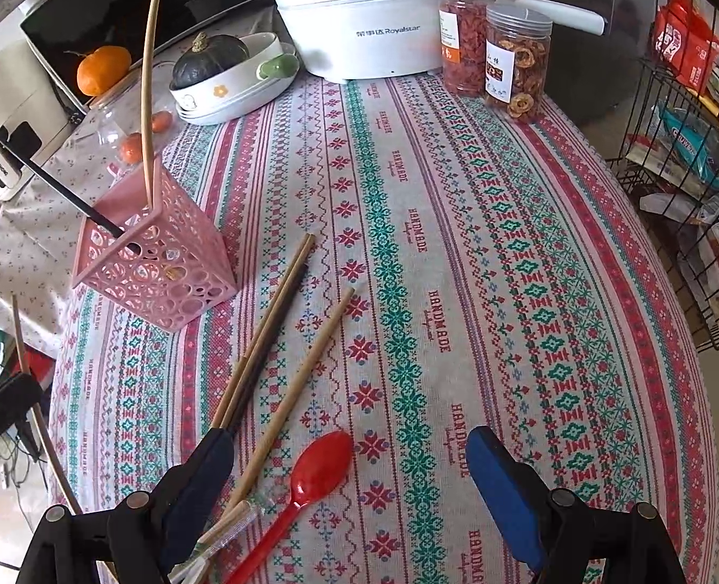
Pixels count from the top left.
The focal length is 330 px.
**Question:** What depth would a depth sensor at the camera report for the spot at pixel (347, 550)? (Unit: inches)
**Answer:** 5.4in

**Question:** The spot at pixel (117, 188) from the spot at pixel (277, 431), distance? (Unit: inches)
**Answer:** 7.8in

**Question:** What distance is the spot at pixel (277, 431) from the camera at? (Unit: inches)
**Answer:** 6.9in

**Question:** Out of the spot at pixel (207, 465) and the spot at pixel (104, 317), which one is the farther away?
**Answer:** the spot at pixel (104, 317)

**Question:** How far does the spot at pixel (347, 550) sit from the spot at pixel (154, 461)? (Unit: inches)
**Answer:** 5.9in

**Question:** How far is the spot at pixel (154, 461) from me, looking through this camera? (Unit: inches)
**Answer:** 7.1in

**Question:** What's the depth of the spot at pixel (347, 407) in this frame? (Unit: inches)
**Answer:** 7.0in

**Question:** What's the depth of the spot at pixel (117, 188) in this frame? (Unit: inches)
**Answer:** 7.0in

